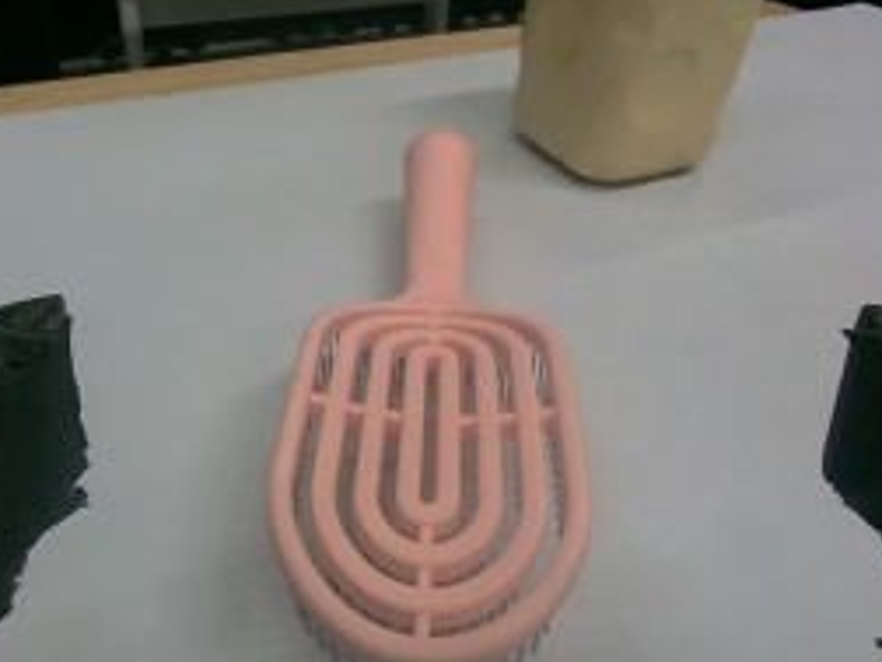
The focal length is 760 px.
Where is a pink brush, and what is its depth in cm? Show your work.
Pixel: (428, 464)
Endpoints: (295, 385), (581, 453)
Span in pixels = √((581 − 295)² + (453 − 385)²) = 294 px
Physical span ≈ 7.2 cm
Depth = focal length × physical span ÷ span in pixels = 760 × 7.2 ÷ 294 = 18.6 cm
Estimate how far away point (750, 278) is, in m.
0.308
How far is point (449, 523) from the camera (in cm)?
16.8
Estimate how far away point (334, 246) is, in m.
0.313
